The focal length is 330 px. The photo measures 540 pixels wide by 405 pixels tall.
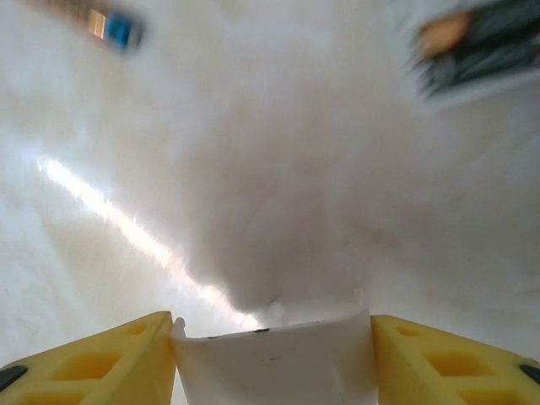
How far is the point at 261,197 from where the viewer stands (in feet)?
0.392

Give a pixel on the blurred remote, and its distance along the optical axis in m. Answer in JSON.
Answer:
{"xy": [477, 46], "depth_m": 0.096}

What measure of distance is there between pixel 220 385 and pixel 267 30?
0.106 m

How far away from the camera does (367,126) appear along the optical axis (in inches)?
4.47

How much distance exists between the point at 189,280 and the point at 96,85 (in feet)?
0.252

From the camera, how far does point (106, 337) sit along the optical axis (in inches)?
3.00

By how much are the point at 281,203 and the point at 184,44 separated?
0.207 ft

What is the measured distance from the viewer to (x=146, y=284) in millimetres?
128

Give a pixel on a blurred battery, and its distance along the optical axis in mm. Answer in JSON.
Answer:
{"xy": [114, 25], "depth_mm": 105}

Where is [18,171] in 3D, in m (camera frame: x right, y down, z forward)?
(-0.092, -0.013, 0.120)

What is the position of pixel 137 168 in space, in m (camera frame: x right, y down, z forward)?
(-0.047, -0.014, 0.119)

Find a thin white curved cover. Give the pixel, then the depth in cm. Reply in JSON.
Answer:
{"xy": [274, 359], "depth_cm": 8.2}

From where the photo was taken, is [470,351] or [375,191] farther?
[375,191]

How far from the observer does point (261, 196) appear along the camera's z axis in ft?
0.392

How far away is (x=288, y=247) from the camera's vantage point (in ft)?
0.404

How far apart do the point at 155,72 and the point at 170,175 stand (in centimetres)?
3.5

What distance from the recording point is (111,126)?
4.57 inches

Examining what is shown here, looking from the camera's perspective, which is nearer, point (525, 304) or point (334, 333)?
point (334, 333)

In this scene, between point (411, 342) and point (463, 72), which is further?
point (463, 72)

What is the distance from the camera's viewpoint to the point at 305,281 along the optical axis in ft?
0.412
